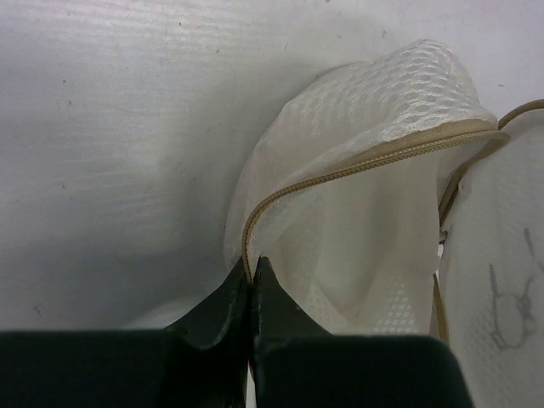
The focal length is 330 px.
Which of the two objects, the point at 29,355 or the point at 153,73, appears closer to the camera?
the point at 29,355

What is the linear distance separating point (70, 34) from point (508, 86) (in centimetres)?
30.4

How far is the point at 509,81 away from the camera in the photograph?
26.3cm

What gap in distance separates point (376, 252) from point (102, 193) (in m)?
0.15

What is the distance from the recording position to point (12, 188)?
0.312 ft

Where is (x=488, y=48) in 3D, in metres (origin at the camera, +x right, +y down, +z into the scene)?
(0.145, -0.109, 0.226)

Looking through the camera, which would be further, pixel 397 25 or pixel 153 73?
pixel 397 25

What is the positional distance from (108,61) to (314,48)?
3.24 inches

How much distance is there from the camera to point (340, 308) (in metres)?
0.20

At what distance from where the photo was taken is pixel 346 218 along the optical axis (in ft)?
0.59

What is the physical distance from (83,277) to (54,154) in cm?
4.4

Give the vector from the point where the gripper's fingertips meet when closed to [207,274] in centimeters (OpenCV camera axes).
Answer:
(-2.3, 0.6, 0.0)

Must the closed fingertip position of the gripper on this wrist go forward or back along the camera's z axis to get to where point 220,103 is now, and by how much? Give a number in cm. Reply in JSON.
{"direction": "back", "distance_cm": 2.4}

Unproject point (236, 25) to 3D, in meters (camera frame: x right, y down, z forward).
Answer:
(-0.015, -0.065, 0.118)

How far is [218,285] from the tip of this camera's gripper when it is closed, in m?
0.02

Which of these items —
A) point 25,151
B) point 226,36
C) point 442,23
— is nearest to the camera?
point 25,151

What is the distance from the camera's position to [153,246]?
0.13 metres

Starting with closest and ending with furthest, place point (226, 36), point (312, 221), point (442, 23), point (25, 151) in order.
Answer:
point (25, 151) → point (226, 36) → point (312, 221) → point (442, 23)

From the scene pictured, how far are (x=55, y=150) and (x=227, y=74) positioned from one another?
62mm

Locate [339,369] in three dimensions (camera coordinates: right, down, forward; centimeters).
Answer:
(0.6, 1.6, 3.1)

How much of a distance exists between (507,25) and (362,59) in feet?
0.50

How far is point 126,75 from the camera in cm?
10.3

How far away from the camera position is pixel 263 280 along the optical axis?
11.2 cm

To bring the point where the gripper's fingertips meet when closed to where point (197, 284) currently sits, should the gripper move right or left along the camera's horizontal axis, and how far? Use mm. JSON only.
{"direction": "left", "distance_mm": 27}

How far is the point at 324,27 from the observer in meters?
0.14

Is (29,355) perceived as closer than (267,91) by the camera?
Yes

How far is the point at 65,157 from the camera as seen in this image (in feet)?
0.33
